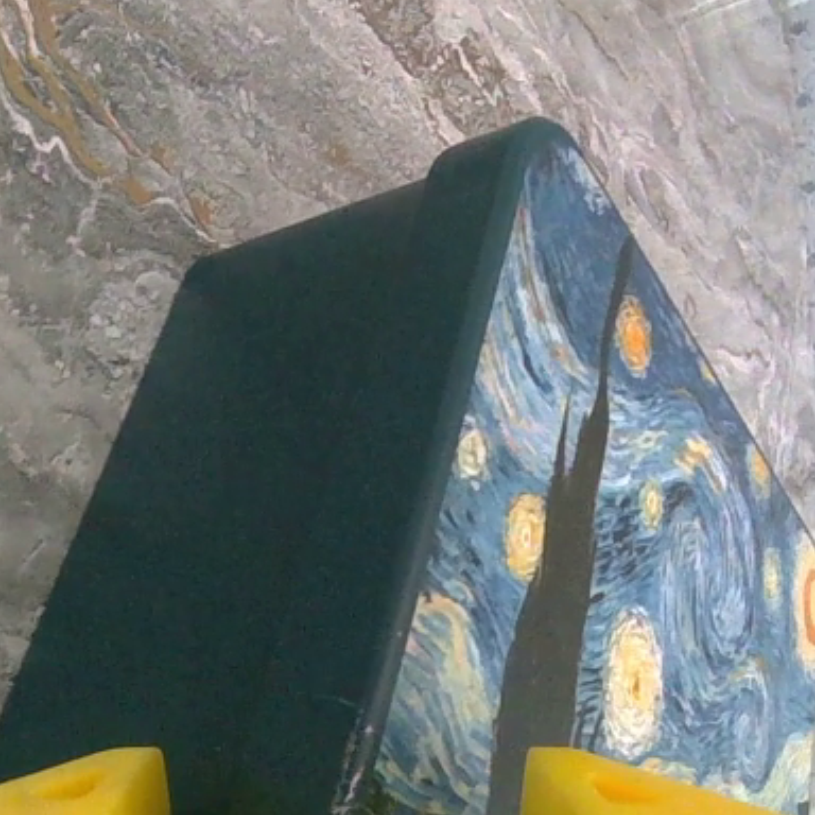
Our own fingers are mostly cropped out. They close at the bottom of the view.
To aim the arm at the swirl-printed box at (281,544), jog it 1 cm to the left and 2 cm up.
